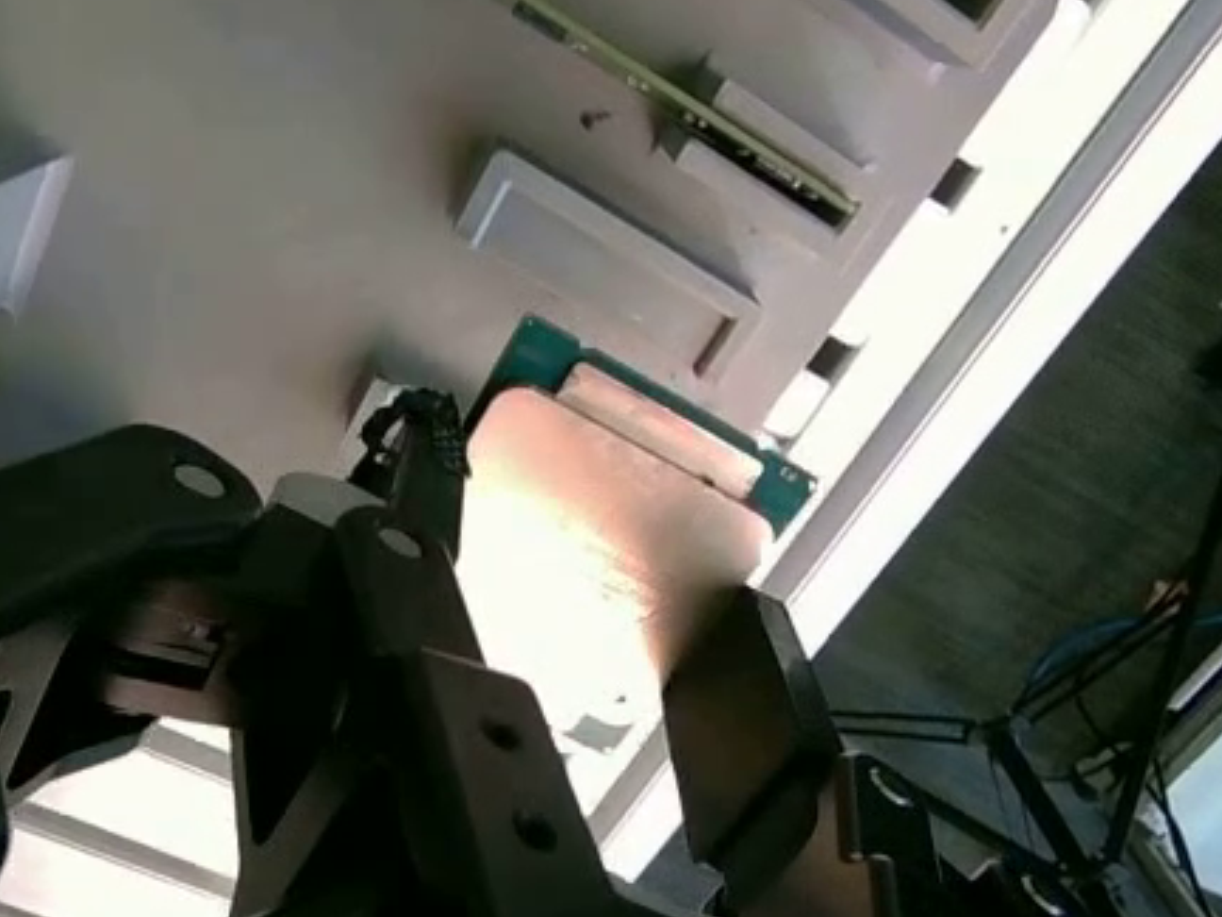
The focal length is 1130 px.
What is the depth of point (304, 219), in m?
0.212
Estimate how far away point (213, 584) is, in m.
0.104
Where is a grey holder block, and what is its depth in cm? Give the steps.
Position in the image: (527, 216)
Opposite edges: (476, 189), (741, 341)
Span in pixels = sqrt((741 - 476)^2 + (341 - 189)^2) = 305 px
Real span ≈ 5.7 cm
Distance = focal length * real span / span in pixels = 1130 * 5.7 / 305 = 21.1 cm
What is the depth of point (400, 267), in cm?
21.7
